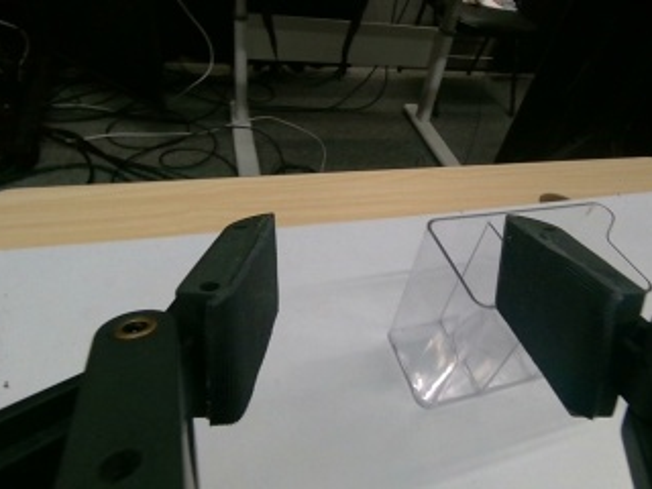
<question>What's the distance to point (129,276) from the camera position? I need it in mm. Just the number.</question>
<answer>315</answer>
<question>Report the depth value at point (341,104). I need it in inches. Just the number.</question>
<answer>75.1</answer>
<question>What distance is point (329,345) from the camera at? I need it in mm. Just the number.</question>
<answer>290</answer>
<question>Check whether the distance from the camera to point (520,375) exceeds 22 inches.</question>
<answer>No</answer>
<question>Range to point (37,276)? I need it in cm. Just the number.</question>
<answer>30.6</answer>
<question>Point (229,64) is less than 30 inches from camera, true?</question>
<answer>No</answer>
